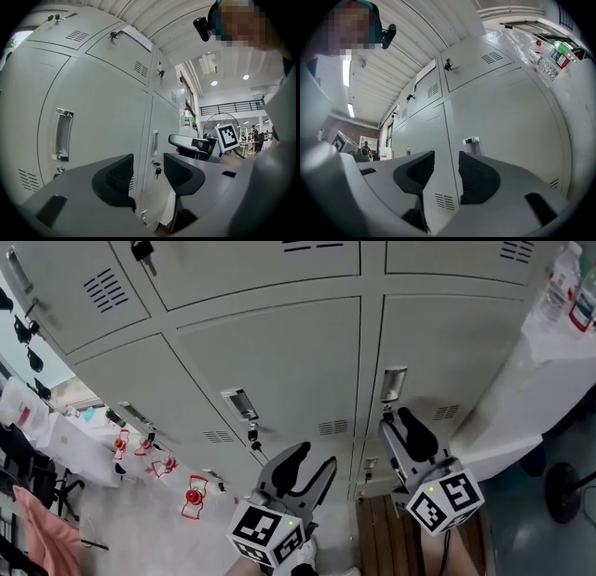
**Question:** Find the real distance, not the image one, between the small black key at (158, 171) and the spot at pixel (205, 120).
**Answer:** 6564 mm.

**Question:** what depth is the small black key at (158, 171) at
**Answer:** 239 mm.

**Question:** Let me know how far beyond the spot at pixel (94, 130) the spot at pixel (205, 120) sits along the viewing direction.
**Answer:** 4667 mm.

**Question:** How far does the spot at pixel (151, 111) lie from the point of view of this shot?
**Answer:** 288 mm.

